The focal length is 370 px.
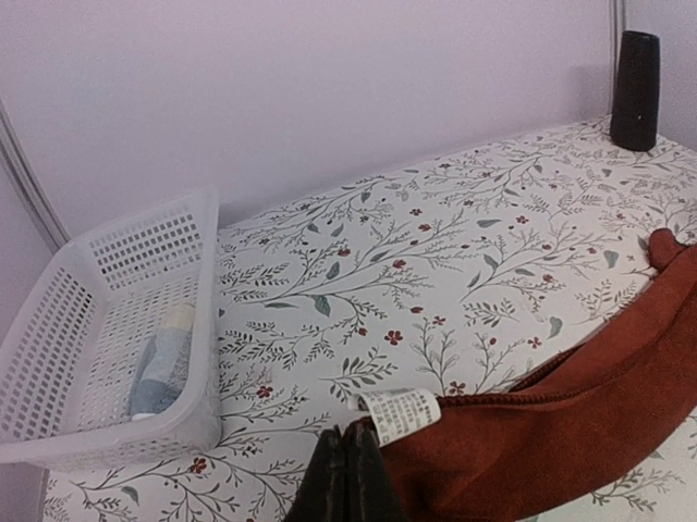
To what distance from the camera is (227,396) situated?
31.5cm

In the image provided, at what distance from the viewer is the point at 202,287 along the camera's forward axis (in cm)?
28.0

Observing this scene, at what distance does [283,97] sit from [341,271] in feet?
0.934

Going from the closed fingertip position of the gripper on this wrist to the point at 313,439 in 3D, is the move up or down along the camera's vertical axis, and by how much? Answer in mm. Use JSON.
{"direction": "down", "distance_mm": 92}

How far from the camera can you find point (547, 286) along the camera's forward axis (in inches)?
13.25

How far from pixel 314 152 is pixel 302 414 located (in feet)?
1.365

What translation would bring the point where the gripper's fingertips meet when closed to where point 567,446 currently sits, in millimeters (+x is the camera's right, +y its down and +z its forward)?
(151, 78, 105)

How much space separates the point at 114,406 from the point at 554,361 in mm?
426

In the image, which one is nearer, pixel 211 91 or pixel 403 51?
pixel 211 91

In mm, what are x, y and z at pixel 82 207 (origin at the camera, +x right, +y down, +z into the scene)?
(-432, -80, 501)

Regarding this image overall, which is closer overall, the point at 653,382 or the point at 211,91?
the point at 653,382

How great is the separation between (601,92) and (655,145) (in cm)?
23.2

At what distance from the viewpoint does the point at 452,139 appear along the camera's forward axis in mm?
634

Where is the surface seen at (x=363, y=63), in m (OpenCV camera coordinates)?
(0.027, -0.296, 0.519)

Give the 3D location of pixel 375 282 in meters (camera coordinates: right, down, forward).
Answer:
(0.032, 0.028, 0.399)

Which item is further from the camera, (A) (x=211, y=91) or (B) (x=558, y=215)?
(A) (x=211, y=91)

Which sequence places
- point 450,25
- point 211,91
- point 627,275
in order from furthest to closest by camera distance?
point 450,25 > point 211,91 > point 627,275

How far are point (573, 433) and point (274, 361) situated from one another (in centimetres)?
26.3

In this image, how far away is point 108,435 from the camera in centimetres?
17.8

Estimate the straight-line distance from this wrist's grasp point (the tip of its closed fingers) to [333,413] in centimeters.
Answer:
20.4

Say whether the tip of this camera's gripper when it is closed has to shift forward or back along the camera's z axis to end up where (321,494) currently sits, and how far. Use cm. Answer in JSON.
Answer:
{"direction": "back", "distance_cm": 3.1}

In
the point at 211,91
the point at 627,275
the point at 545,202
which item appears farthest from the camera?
the point at 211,91

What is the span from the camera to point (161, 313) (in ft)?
1.404

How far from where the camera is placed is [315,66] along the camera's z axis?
1.652ft

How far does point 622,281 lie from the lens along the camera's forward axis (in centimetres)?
31.4

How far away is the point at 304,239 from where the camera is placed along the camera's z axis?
49.3 cm

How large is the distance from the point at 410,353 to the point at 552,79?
64.9 centimetres
